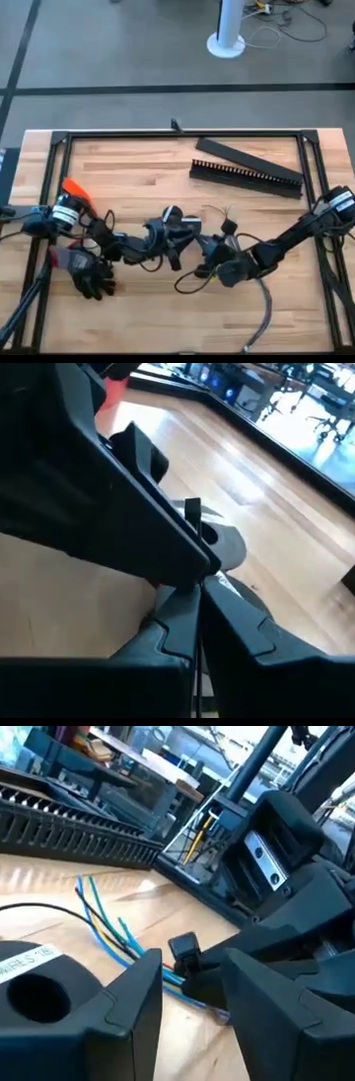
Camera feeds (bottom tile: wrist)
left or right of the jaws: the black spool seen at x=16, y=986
left
